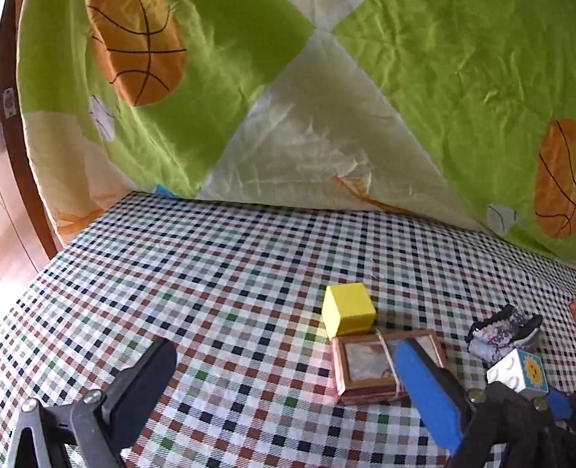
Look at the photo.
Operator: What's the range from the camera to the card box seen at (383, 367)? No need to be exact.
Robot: 0.13 m.
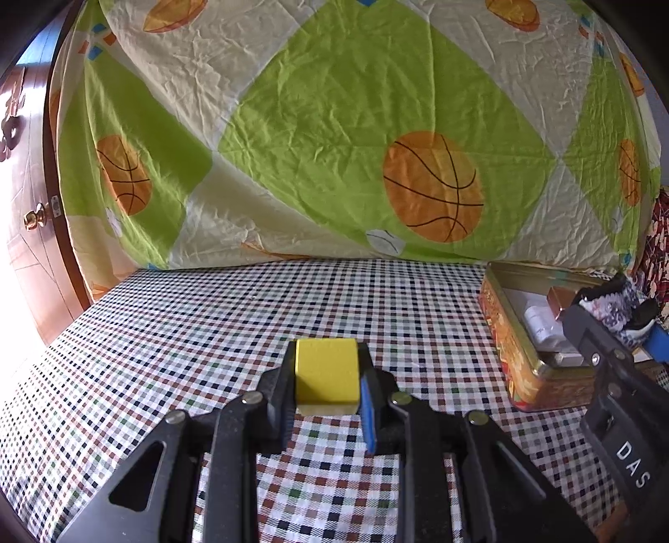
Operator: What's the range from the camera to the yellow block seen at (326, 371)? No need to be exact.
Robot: 0.09 m.
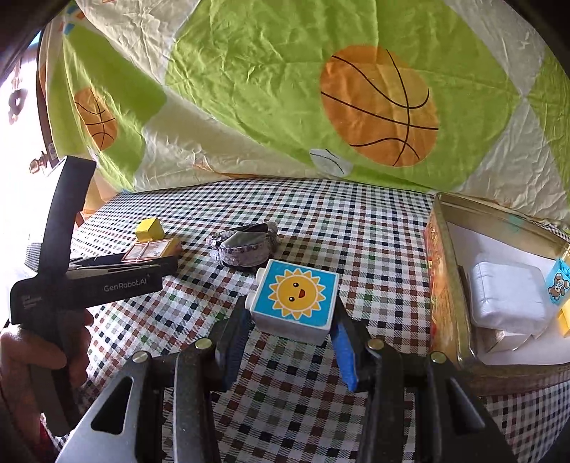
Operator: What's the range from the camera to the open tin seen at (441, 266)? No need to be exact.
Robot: 0.14 m.
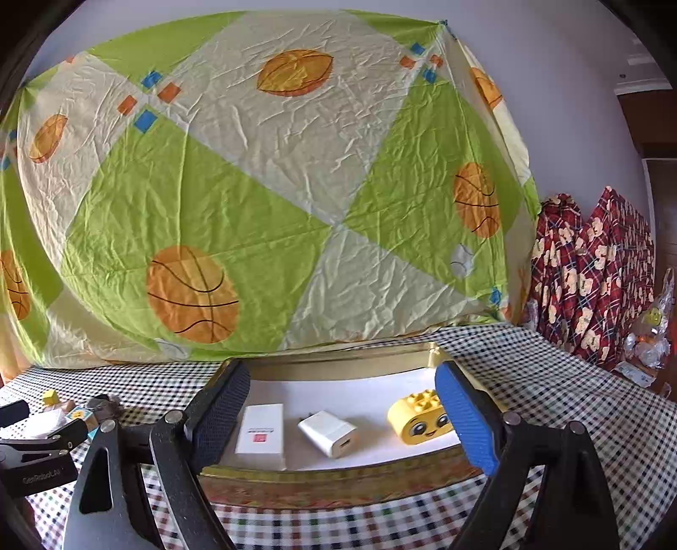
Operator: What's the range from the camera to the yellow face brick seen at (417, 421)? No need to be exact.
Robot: 0.20 m.
